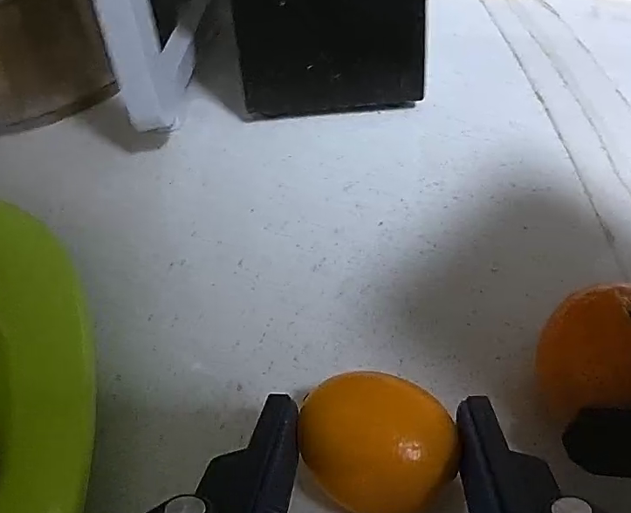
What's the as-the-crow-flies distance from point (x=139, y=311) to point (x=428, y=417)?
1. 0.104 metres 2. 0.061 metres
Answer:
1
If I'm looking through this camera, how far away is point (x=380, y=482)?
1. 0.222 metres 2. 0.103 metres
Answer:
2
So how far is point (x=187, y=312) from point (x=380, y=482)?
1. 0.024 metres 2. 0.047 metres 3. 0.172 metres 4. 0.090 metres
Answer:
4
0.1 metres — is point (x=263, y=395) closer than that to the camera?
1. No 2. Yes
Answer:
1
